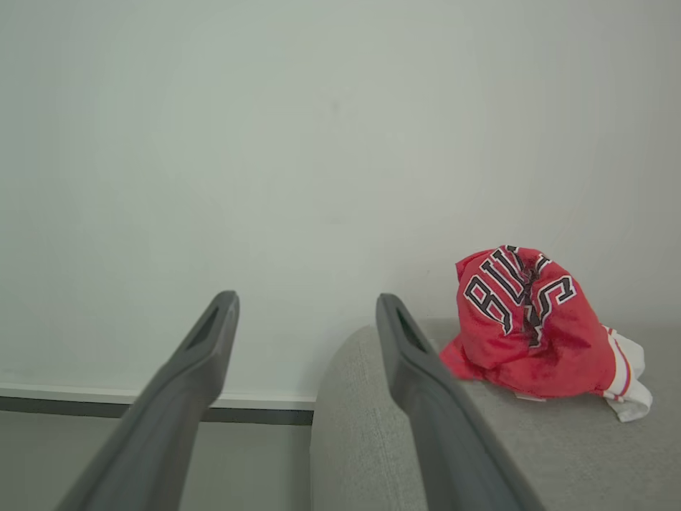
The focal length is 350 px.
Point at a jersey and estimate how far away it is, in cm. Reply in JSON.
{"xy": [527, 325], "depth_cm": 34.2}
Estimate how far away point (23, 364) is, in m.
0.651
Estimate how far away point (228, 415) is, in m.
0.717
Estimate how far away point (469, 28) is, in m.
0.443
